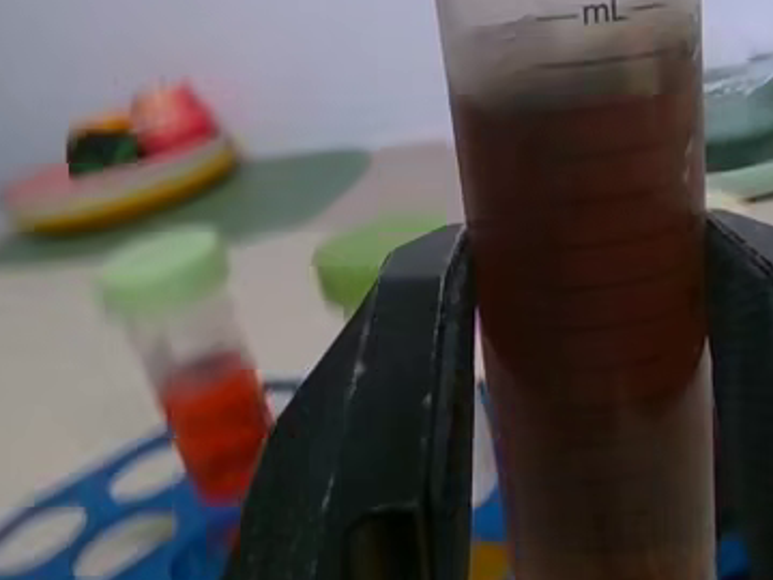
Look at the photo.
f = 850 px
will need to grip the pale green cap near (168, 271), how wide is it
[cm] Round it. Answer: About 3 cm across.
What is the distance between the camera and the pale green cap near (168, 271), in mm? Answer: That's 229 mm.
